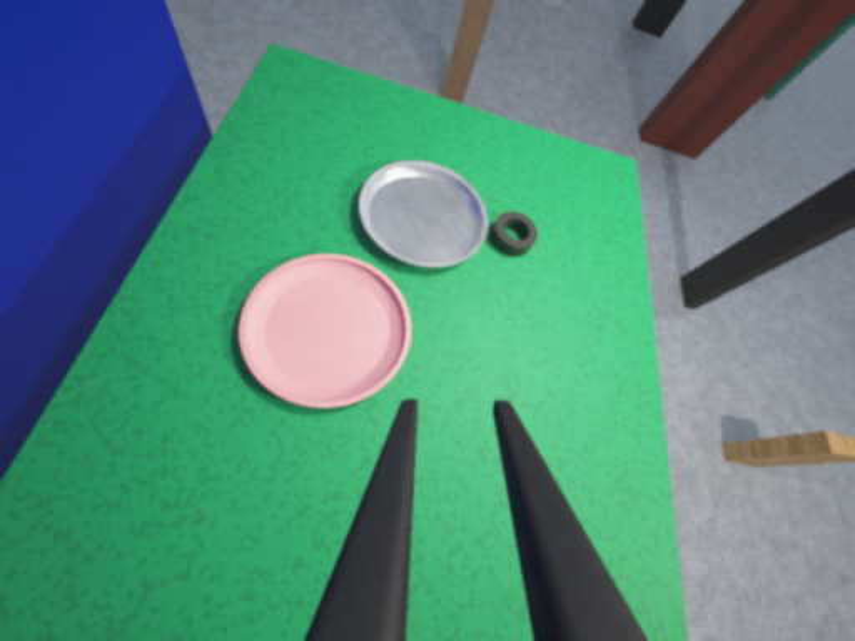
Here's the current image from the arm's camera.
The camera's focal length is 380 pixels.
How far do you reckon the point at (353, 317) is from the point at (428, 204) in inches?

6.9

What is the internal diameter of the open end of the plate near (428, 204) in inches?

5.8

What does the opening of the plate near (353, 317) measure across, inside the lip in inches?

5.8

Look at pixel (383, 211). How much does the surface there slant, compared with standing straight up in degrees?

90

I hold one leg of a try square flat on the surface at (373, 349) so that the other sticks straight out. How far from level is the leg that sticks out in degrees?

90

